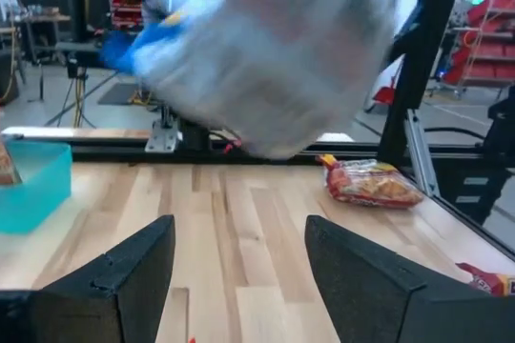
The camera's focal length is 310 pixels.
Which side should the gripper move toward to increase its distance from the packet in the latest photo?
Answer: left
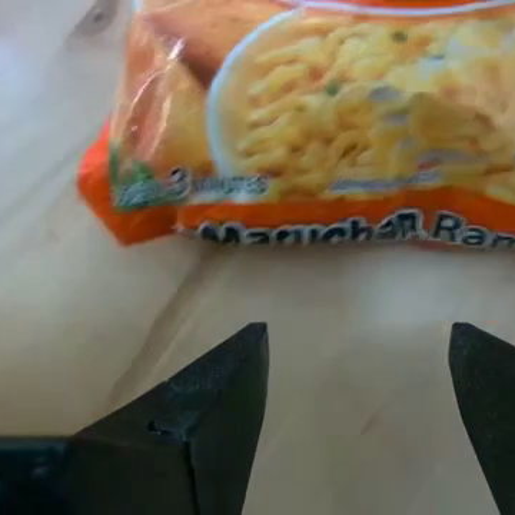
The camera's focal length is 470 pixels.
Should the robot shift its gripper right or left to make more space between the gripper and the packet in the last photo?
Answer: left
